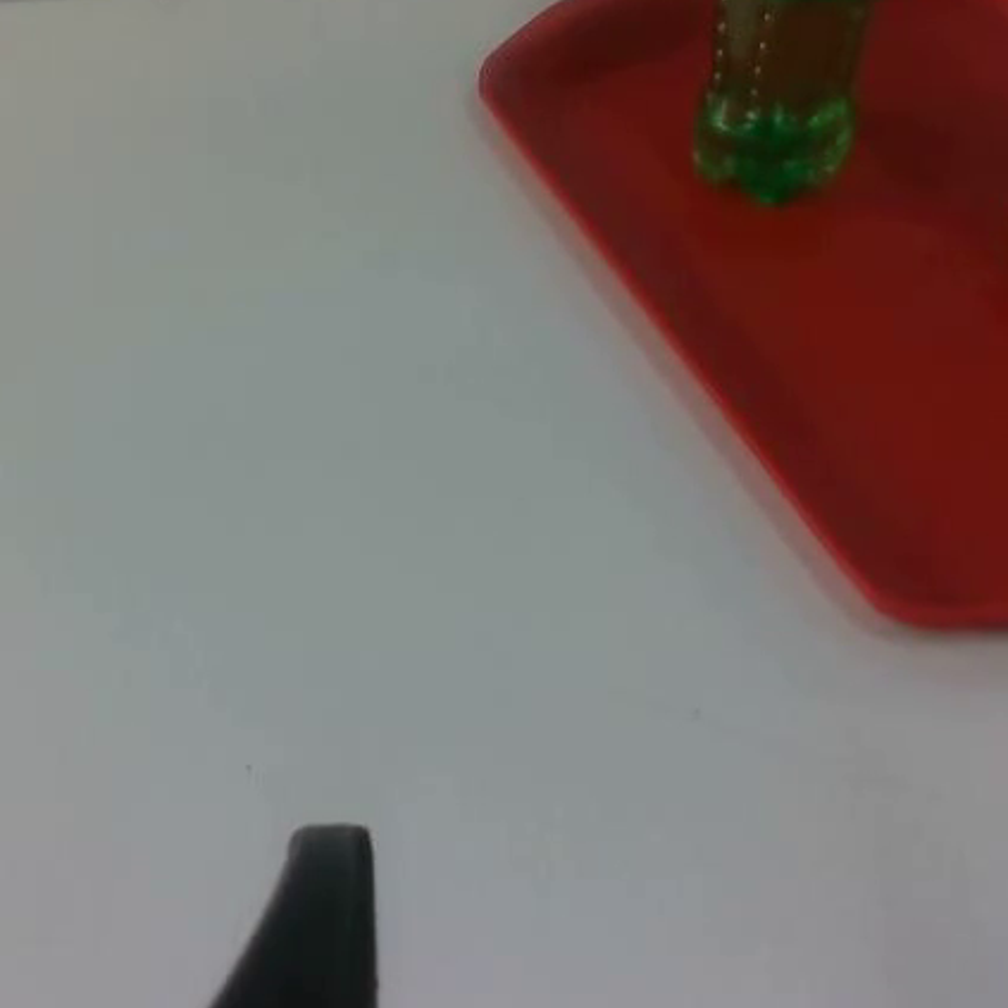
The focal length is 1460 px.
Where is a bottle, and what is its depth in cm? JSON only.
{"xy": [780, 70], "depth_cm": 55.5}
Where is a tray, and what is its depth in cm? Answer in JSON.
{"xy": [875, 403], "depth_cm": 52.4}
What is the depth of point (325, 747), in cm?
45.2
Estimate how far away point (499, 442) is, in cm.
52.8
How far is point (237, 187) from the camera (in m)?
0.636
